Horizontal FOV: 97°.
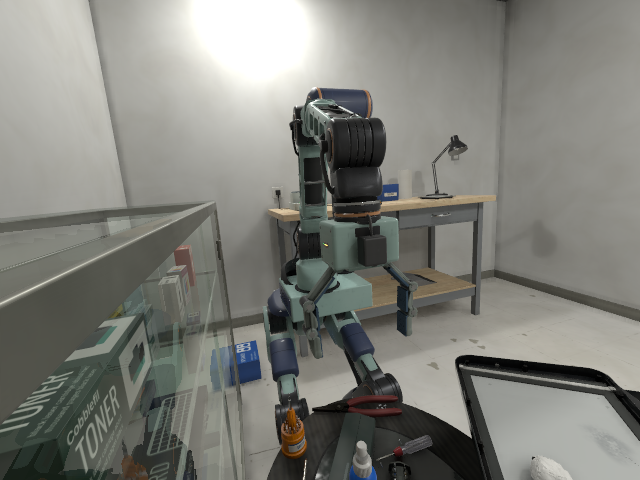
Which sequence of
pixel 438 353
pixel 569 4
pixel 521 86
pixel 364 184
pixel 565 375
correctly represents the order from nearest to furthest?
pixel 364 184, pixel 565 375, pixel 438 353, pixel 569 4, pixel 521 86

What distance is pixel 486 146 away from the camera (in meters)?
2.688

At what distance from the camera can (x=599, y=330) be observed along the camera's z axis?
183.5 cm

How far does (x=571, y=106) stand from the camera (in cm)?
213.9

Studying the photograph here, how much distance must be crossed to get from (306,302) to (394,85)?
2451 millimetres

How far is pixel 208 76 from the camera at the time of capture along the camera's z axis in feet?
6.261

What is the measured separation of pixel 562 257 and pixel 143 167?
3.255 meters

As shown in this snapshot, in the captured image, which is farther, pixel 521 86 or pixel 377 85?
pixel 521 86

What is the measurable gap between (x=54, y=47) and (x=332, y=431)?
73.08 inches

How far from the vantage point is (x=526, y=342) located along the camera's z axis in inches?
69.22

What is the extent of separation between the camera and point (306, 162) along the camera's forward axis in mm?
721

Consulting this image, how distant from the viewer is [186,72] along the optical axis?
6.125 ft

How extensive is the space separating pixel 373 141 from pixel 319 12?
230.8 cm

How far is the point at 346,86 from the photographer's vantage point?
2.200 m

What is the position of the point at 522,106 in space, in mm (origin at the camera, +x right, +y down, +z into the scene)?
(1781, -1174, 2484)

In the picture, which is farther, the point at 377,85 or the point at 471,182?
the point at 471,182

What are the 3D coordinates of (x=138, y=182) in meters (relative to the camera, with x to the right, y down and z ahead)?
(-1.207, -0.382, 1.878)

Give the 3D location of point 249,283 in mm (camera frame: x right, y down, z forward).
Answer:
(-550, 339, 2202)

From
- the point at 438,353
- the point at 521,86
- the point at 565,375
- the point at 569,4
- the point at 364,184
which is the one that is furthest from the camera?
the point at 521,86

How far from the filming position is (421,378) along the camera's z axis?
1500mm

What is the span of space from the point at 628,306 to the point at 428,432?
91.83 inches

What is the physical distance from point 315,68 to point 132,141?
1375 mm
